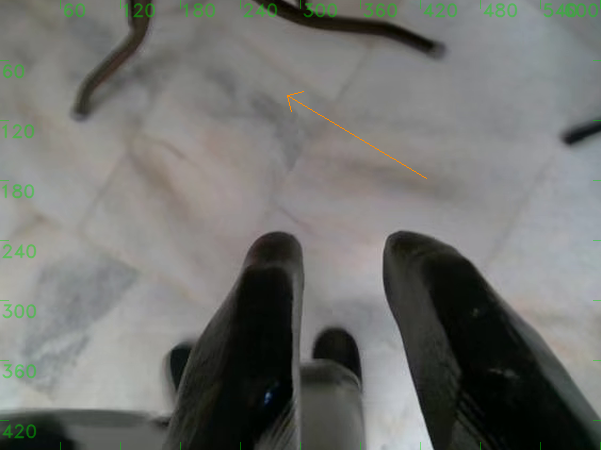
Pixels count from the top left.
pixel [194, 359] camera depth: 7 cm
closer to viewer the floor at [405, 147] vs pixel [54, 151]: the floor at [405, 147]
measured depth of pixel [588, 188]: 61 cm
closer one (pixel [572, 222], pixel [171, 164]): pixel [572, 222]
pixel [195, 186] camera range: 69 cm
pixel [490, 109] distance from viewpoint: 64 cm
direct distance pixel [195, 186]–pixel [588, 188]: 58 cm
